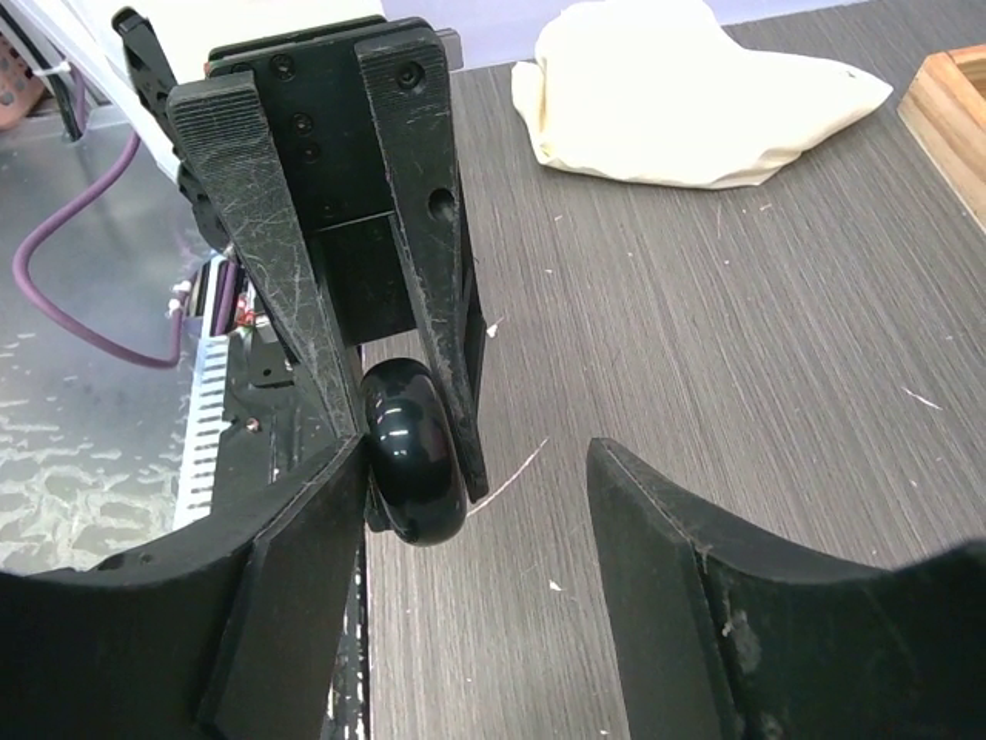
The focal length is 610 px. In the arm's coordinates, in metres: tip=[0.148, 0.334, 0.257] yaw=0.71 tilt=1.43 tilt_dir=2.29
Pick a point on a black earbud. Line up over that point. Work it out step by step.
Black earbud: at (412, 450)
Going straight down, the gripper lands at: (480, 473)
Error right in the picture ≈ -0.014 m
Error up in the picture ≈ -0.004 m
Picture right, in the arm's axes = (cos(yaw), sin(yaw)) = (cos(0.71), sin(0.71)) = (0.758, 0.652)
Picture up, in the arm's axes = (-sin(yaw), cos(yaw)) = (-0.652, 0.758)
Move = error right * picture right + error up * picture up = -0.014 * (0.758, 0.652) + (-0.004) * (-0.652, 0.758) = (-0.008, -0.012) m
Target = tip + move = (0.148, 0.334) + (-0.008, -0.012) = (0.140, 0.322) m
Distance to move = sqrt((-0.008)^2 + (-0.012)^2) = 0.014 m
Already lined up (within 0.02 m)? 0.014 < 0.02, so yes
